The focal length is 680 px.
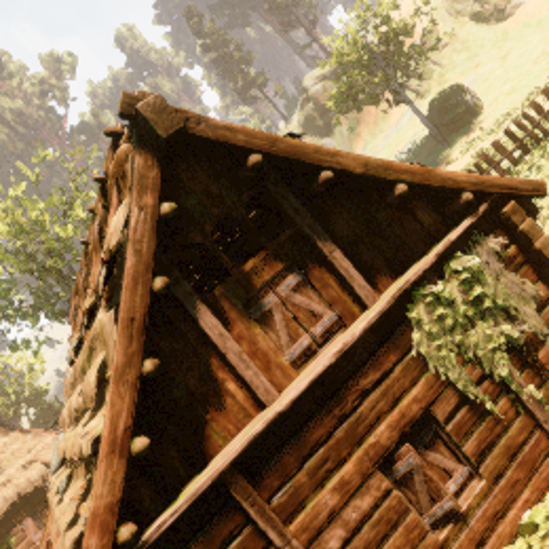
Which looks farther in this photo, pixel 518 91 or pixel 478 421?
pixel 518 91

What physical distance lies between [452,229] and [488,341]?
184cm

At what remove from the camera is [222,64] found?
71.6 meters

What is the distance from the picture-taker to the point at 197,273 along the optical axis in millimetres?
16950

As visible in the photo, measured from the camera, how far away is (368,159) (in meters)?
9.87

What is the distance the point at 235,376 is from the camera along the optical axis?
9.12 m

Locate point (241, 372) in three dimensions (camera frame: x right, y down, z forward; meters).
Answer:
(-0.39, 1.24, 9.02)

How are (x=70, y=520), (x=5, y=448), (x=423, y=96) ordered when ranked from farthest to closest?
(x=423, y=96) → (x=5, y=448) → (x=70, y=520)

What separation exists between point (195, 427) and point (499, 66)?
1726 inches

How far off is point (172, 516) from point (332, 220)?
4.59 metres

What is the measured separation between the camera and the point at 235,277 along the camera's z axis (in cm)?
937

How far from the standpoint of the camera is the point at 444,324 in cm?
981

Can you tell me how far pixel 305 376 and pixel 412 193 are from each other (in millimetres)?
3628

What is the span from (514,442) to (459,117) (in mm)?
34405

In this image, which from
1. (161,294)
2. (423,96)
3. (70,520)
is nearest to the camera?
(161,294)

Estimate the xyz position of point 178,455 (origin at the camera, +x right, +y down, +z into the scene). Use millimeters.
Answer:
(-1145, 2192, 8680)

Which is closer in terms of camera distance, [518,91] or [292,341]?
[292,341]

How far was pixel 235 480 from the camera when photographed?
8.39 metres

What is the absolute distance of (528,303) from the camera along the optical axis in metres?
10.4

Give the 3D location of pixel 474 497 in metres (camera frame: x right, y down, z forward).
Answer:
(2.80, 3.05, 9.41)

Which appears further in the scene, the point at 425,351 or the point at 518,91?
the point at 518,91

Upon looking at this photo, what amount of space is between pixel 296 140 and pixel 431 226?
2.71m

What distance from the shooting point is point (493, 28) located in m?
49.8
